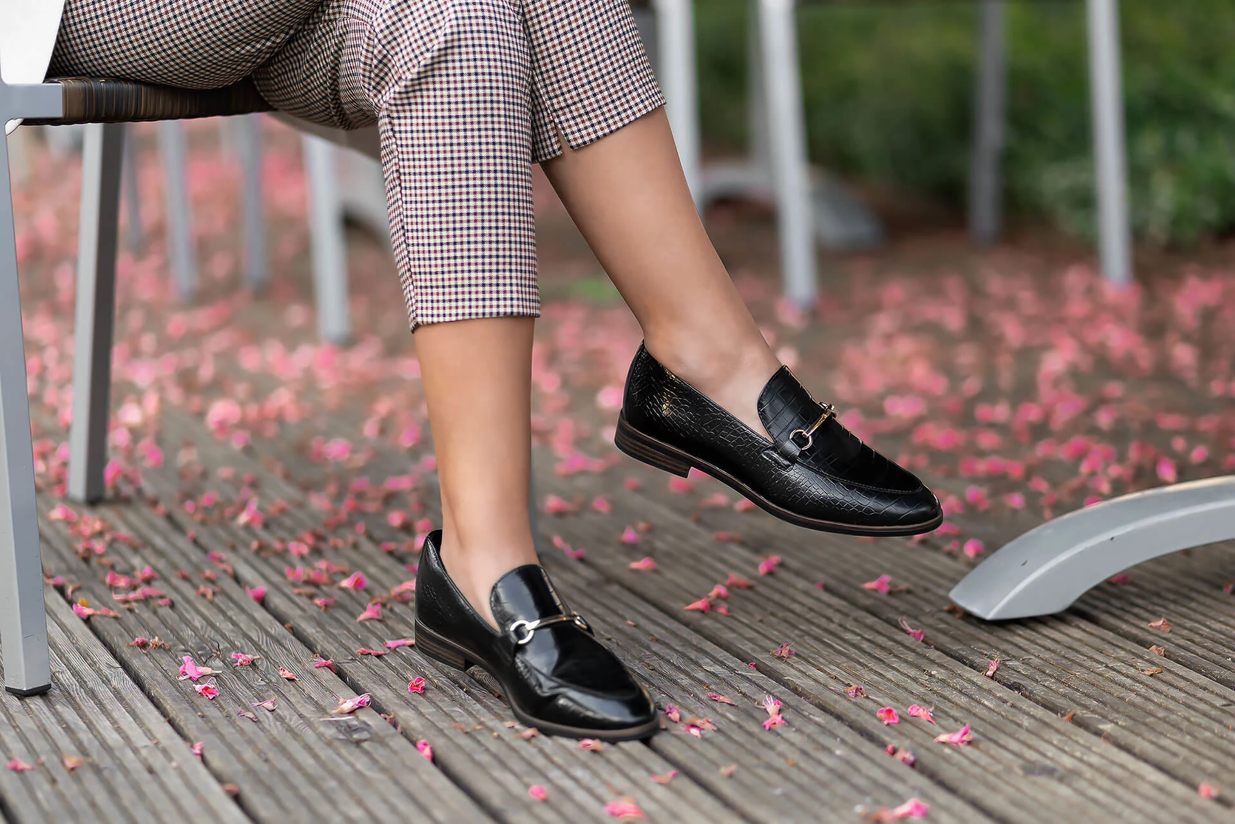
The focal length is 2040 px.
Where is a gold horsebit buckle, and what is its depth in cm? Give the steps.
Position in the image: (542, 622)
Endpoints: (508, 631), (582, 618)
Apparent size = √((582 − 508)² + (631 − 618)²) = 75 px
Physical size ≈ 5.2 cm
Distance = focal length × physical size / apparent size = 2040 × 5.2 / 75 = 141.4 cm
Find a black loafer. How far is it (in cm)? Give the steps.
Position in the image: (779, 465)
Endpoints: (624, 398), (942, 519)
Apparent size = √((942 − 624)² + (519 − 398)²) = 340 px
Physical size ≈ 25.4 cm
Distance = focal length × physical size / apparent size = 2040 × 25.4 / 340 = 152.4 cm
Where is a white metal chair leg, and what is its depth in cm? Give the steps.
Position in the image: (94, 309)
Endpoints: (87, 502), (101, 124)
Apparent size = √((101 − 87)² + (502 − 124)²) = 378 px
Physical size ≈ 35.5 cm
Distance = focal length × physical size / apparent size = 2040 × 35.5 / 378 = 191.6 cm
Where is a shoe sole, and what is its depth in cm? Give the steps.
Position in the image: (688, 461)
Endpoints: (614, 439), (930, 530)
Apparent size = √((930 − 614)² + (530 − 439)²) = 329 px
Physical size ≈ 25.7 cm
Distance = focal length × physical size / apparent size = 2040 × 25.7 / 329 = 159.4 cm
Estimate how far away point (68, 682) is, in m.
1.50
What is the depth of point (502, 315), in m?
1.40
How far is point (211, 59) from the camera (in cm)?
150.2
